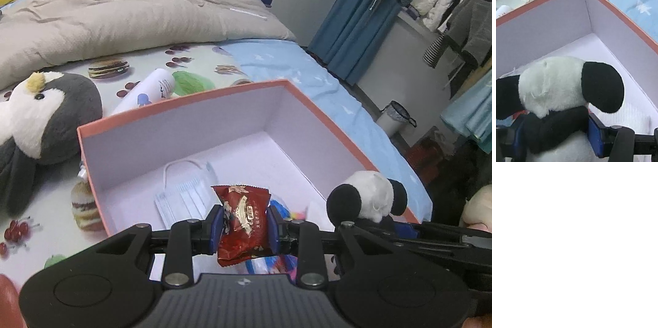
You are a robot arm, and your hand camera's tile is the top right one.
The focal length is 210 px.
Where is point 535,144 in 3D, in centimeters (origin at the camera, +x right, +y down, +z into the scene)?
(-2.3, 3.5, 11.2)

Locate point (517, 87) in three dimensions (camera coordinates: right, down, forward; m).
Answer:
(-0.040, 0.004, 0.138)

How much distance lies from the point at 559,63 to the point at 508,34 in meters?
0.24

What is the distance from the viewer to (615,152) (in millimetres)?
76

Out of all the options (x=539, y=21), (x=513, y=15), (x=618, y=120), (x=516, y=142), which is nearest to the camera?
(x=516, y=142)

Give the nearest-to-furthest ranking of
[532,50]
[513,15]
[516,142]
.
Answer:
[516,142] < [513,15] < [532,50]

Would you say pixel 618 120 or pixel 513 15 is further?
pixel 513 15

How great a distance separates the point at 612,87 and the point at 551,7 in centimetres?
25.2

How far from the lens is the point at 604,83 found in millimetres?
126

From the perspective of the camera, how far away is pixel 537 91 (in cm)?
12.6

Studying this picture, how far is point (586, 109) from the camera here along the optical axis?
12.7 centimetres

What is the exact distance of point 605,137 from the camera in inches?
3.87

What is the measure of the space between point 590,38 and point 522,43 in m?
0.13

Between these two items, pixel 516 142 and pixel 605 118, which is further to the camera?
pixel 605 118

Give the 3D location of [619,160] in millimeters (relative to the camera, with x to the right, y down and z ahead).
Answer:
(16, 28, 71)

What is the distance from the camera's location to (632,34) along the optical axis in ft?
0.82

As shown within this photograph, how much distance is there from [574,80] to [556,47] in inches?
11.03

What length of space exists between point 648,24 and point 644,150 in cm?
35.4

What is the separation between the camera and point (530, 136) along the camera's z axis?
0.372 ft

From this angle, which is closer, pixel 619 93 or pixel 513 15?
pixel 619 93

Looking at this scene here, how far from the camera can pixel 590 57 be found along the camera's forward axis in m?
0.37

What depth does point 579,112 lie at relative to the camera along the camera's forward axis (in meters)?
0.12
